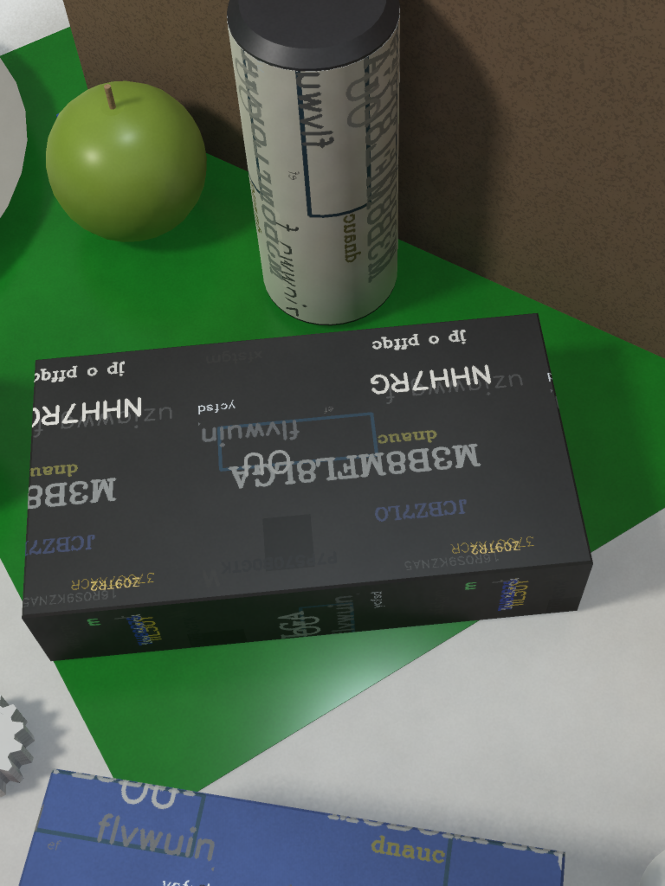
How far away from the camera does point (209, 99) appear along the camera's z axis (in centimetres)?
48.4

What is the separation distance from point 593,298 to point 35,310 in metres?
0.218

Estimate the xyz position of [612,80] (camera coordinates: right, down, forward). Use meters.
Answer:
(0.085, -0.110, 0.362)

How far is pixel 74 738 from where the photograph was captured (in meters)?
0.383

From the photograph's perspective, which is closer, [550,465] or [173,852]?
[173,852]

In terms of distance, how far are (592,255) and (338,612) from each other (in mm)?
159

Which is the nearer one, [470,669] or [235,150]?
[470,669]

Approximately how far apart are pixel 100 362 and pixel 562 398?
0.169m

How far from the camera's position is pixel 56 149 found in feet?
1.484

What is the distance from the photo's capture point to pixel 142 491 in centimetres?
38.5

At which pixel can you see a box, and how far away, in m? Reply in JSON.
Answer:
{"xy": [299, 489], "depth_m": 0.383}

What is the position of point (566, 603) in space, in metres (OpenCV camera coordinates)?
(0.077, 0.053, 0.391)

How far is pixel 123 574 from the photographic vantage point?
37.0cm

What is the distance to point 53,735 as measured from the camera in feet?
1.260

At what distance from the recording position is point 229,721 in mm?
384

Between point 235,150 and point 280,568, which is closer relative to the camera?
point 280,568

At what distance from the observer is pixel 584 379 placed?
17.56 inches

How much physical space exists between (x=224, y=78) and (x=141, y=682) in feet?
0.772
